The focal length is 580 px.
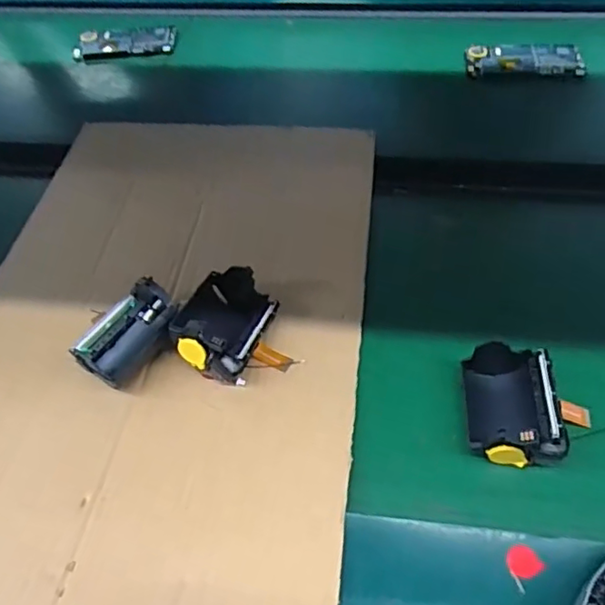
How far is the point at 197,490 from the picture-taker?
0.350 m

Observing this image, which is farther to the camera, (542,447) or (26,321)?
(26,321)

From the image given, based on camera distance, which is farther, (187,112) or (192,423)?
(187,112)

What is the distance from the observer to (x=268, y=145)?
1.858 ft

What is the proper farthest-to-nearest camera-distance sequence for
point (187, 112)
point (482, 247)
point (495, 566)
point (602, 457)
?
point (187, 112) > point (482, 247) > point (602, 457) > point (495, 566)

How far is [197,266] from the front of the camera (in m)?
0.471

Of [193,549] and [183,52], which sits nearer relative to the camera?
[193,549]

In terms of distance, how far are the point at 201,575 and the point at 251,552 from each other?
0.094ft

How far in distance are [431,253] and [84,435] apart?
29.6cm

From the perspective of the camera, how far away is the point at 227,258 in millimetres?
478

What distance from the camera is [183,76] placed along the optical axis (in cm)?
111.0

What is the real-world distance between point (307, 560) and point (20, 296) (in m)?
0.292

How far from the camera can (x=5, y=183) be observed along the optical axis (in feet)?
2.208

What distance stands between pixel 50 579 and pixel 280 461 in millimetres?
140

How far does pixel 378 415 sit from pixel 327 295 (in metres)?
0.107

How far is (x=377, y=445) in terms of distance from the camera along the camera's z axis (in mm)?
364

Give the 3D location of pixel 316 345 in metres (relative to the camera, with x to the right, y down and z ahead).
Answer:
(0.010, 0.031, 0.414)

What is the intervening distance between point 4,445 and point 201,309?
0.156 m

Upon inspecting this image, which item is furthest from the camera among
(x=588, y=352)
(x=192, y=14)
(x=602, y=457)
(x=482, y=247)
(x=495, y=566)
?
(x=192, y=14)

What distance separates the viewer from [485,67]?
2.110ft

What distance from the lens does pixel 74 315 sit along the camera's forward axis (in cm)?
44.1

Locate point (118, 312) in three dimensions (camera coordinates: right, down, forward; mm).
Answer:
(-130, 7, 412)

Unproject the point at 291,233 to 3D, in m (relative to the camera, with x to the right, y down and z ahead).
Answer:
(-0.010, -0.060, 0.502)
